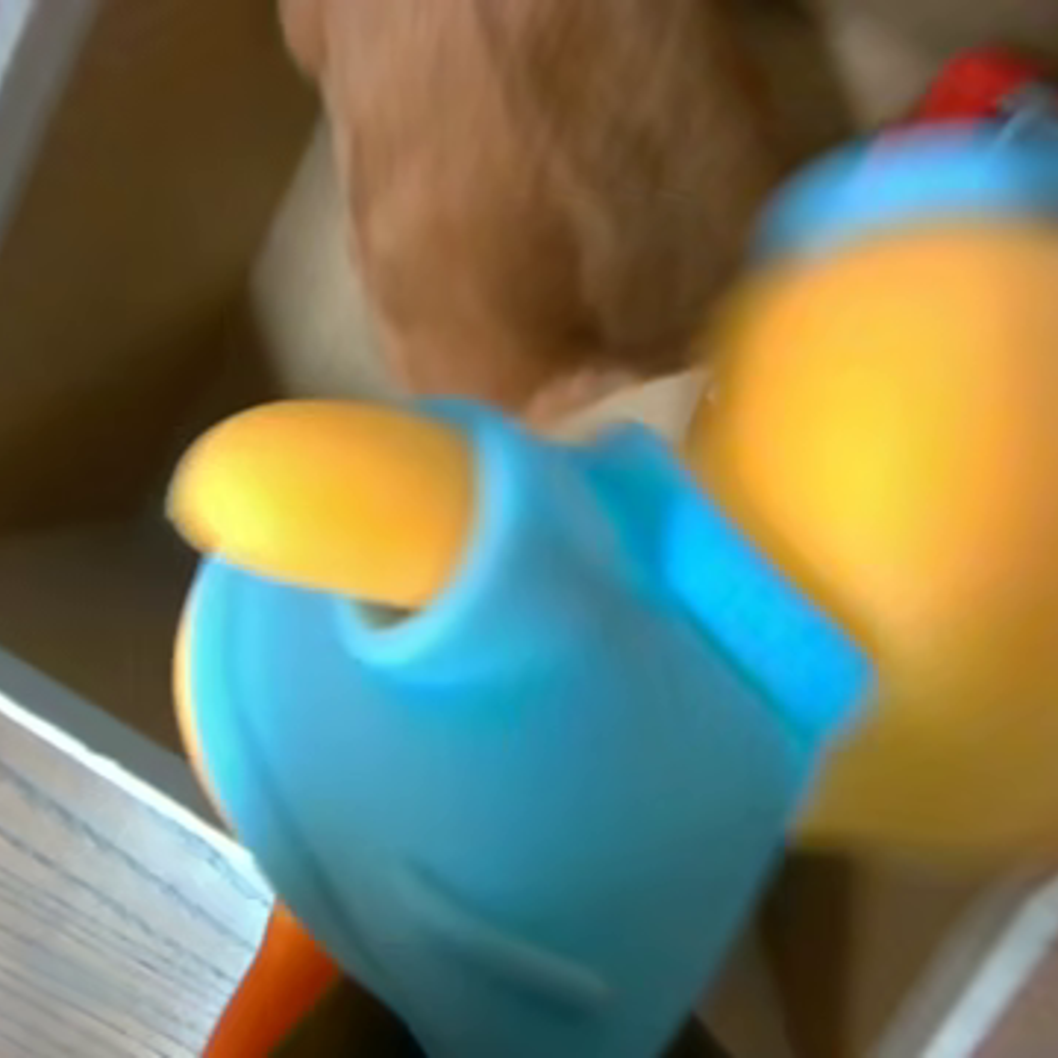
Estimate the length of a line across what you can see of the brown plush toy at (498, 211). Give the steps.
Physical span ≈ 6.3 cm
Edges: (351, 211), (753, 211)
Span in pixels = 753 − 351 = 402 px
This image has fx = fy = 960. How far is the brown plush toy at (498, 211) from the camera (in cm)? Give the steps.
Distance from the camera = focal length × physical span / span in pixels = 960 × 6.3 / 402 = 15.0 cm
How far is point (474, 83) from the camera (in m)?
0.136
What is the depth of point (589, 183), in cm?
14.1
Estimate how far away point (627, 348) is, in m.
0.151
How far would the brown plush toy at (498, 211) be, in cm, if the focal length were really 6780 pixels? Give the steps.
Distance from the camera = focal length × physical span / span in pixels = 6780 × 6.3 / 402 = 106.3 cm
